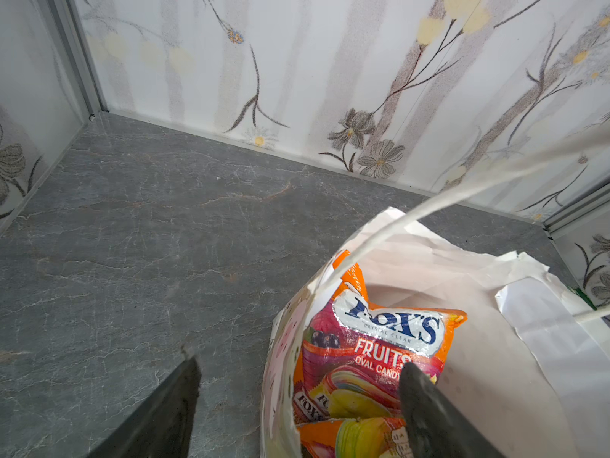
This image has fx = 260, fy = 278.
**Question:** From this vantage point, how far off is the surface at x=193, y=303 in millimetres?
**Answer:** 337

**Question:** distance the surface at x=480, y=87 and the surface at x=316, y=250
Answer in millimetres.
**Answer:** 430

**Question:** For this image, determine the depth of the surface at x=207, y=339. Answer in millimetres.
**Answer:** 321

